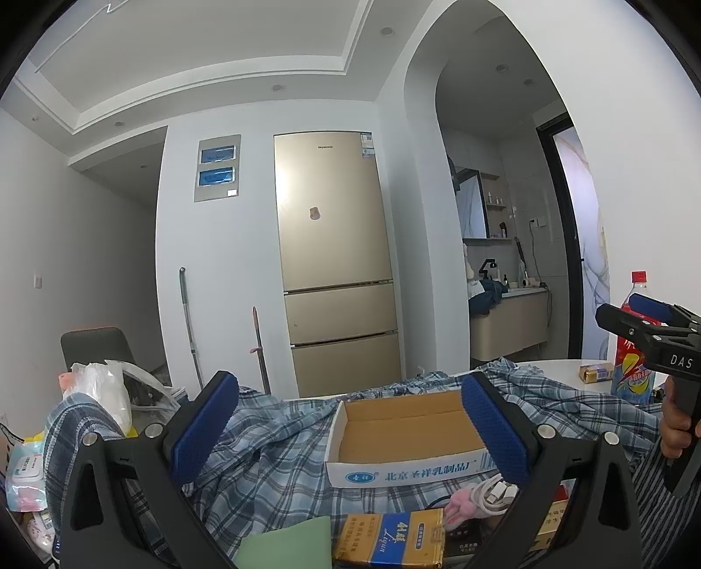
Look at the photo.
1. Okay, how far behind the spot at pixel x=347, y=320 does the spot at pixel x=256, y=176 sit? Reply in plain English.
It's 0.38 meters farther away.
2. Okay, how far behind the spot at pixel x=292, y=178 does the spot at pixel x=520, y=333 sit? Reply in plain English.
It's 0.36 meters farther away.
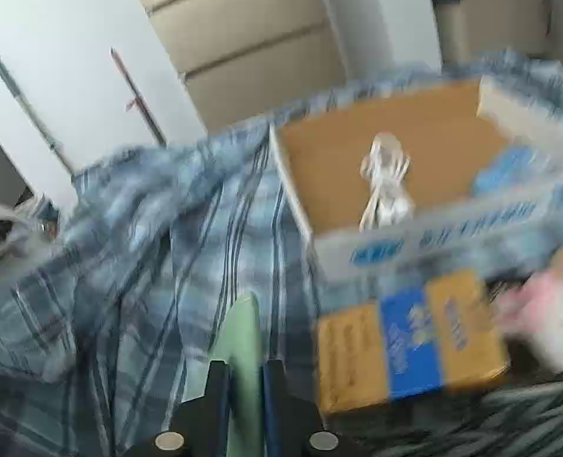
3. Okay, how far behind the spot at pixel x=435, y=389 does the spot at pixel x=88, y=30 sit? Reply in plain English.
It's 1.09 meters farther away.
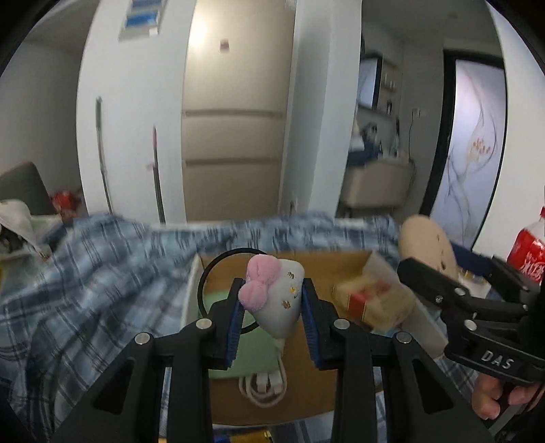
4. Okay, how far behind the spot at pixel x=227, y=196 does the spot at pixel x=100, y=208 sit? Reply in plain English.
It's 0.17 meters farther away.
